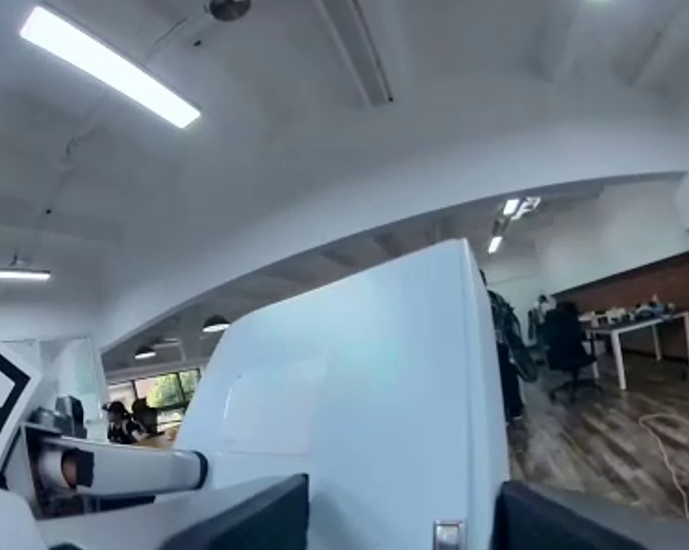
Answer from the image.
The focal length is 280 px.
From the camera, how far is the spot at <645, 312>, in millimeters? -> About 2158mm
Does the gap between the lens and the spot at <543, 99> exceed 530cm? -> Nope
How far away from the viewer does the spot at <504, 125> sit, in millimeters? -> About 2271mm
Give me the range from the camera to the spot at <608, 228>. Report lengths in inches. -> About 135.1in
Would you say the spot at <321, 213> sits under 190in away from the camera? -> Yep
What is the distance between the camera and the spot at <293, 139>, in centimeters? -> About 305.7cm
